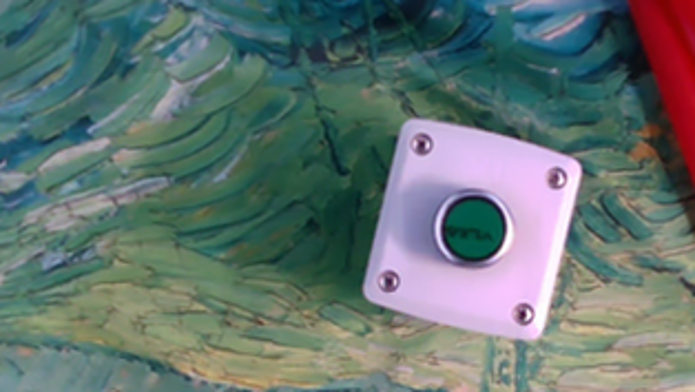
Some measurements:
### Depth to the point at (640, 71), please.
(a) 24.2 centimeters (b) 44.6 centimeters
b

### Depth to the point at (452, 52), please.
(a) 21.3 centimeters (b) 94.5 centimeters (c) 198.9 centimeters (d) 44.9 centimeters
d

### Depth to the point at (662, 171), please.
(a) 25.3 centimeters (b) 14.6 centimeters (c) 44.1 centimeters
c

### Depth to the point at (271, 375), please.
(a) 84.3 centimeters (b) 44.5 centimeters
b

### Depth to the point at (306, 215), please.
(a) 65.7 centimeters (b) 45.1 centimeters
b

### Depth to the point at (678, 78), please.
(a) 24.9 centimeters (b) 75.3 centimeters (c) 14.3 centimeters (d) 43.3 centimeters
d

